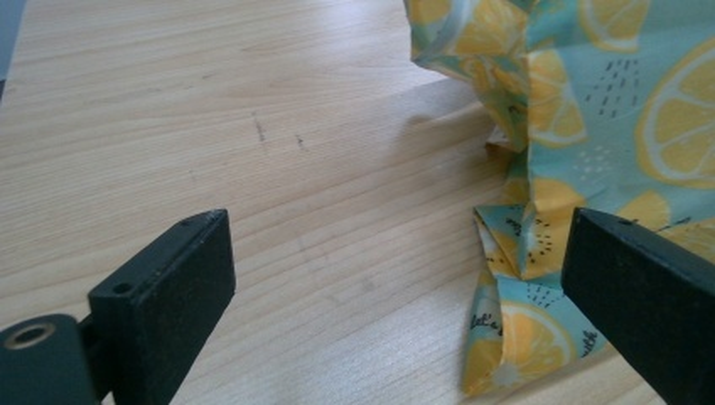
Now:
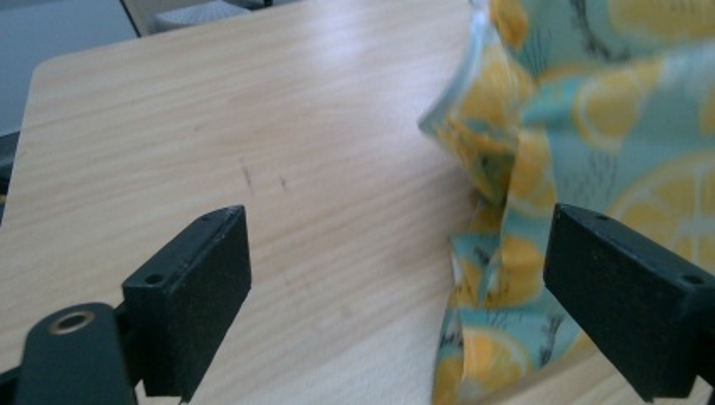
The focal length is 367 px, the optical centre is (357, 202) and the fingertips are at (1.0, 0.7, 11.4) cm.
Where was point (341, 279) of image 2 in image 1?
[362, 248]
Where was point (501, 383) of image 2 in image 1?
[542, 370]
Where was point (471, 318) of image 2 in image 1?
[510, 292]
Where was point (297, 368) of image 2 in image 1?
[313, 343]
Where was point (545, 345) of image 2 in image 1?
[592, 330]
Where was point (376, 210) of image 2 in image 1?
[401, 175]
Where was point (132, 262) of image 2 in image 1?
[131, 215]
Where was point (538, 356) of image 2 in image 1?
[582, 340]
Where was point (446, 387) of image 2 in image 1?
[479, 371]
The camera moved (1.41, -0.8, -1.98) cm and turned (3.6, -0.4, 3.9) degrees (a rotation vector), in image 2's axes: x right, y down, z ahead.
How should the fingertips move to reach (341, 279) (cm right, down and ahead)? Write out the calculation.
Same point in image 1: (362, 248)
Lens distortion: small
With the camera's turn undone = (362, 248) rotated by (-3.6, 0.4, -3.9) degrees = (369, 271)
Parallax in x = 369 − 341 = 28 px
Pixels from centre = 369 − 357 = 12 px
Depth = (focal length × move right − pixels from centre × move ahead) ÷ parallax = (367 × 1.41 − 12 × (-1.98)) ÷ 28 = (517.47 − (-23.76)) ÷ 28 = 541.23 ÷ 28 = 19.3 cm
Right of the camera = (x − centre x) × depth ÷ focal length = (341 − 357) × 19.3 ÷ 367 = -0.8 cm
Down from the camera = (y − centre y) × depth ÷ focal length = (279 − 202) × 19.3 ÷ 367 = 4.0 cm
Offset = (right, down, depth) − fingertips = (-0.8, 4.0, 19.3) − (1.0, 0.7, 11.4) = (-1.8, 3.3, 7.9) cm
Would closing now pinch that exact spot? no
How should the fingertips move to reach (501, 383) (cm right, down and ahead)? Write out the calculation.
Same point in image 1: (542, 370)
Lens distortion: small
With the camera's turn undone = (542, 370) rotated by (-3.6, 0.4, -3.9) degrees = (563, 386)
Parallax in x = 563 − 501 = 62 px
Pixels from centre = 563 − 357 = 206 px
Depth = (focal length × move right − pixels from centre × move ahead) ÷ parallax = (367 × 1.41 − 206 × (-1.98)) ÷ 62 = (517.47 − (-407.88)) ÷ 62 = 925.35 ÷ 62 = 14.9 cm
Right of the camera = (x − centre x) × depth ÷ focal length = (501 − 357) × 14.9 ÷ 367 = 5.8 cm
Down from the camera = (y − centre y) × depth ÷ focal length = (383 − 202) × 14.9 ÷ 367 = 7.3 cm
Offset = (right, down, depth) − fingertips = (5.8, 7.3, 14.9) − (1.0, 0.7, 11.4) = (4.8, 6.6, 3.5) cm
Would closing now pinch that exact spot? no
